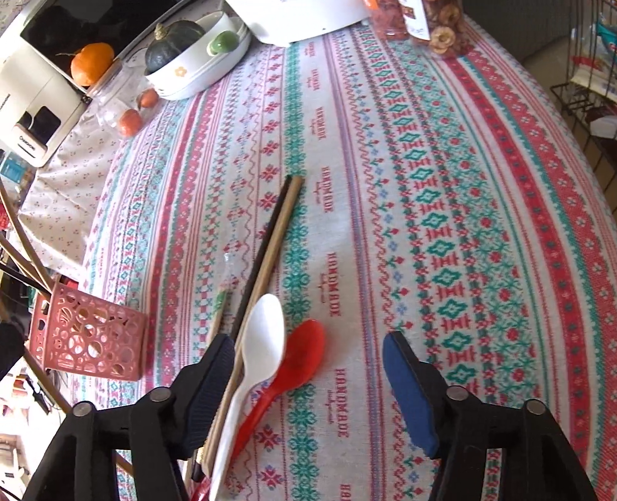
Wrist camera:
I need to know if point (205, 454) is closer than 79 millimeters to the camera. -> No
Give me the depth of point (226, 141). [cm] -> 27.1 centimeters
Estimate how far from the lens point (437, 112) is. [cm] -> 18.4 centimeters
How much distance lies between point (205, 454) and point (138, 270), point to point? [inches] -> 7.8 inches
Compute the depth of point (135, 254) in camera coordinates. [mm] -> 276 millimeters
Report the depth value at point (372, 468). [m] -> 0.123 meters
